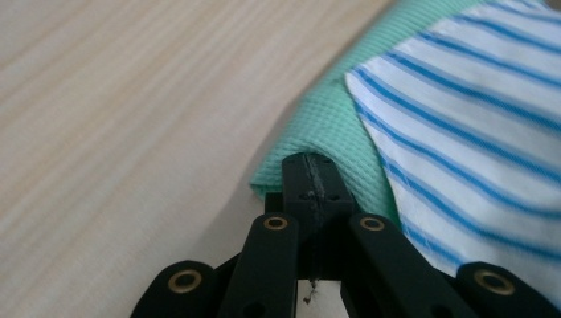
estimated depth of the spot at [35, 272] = 4.1 inches
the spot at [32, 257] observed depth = 4.1 inches
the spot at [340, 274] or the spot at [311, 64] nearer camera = The spot at [340, 274]
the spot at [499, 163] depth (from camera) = 5.1 inches
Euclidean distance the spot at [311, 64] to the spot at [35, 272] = 5.5 inches
